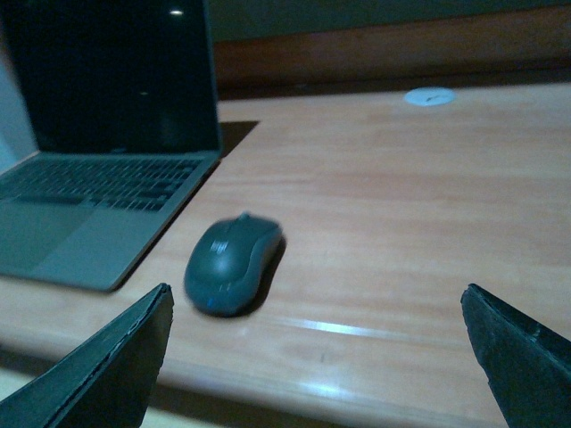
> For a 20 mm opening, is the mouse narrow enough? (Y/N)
N
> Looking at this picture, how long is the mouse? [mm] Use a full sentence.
Taking its longest dimension, the mouse measures about 80 mm.
